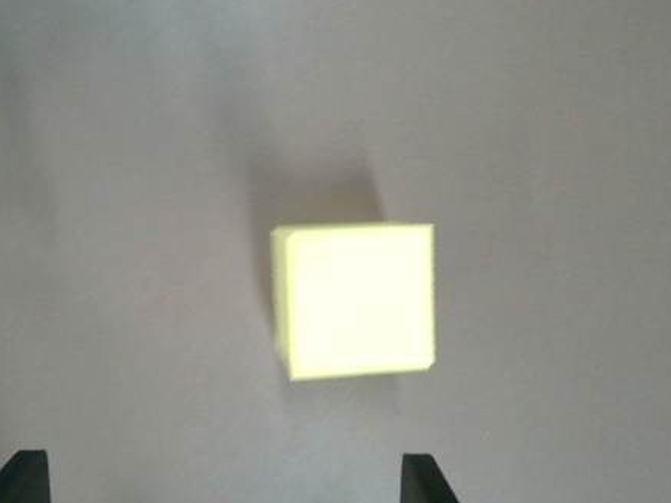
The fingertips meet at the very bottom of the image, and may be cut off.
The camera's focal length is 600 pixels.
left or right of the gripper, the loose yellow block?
Right.
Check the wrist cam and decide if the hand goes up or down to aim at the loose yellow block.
Up.
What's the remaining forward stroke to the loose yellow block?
Around 8.8 cm.
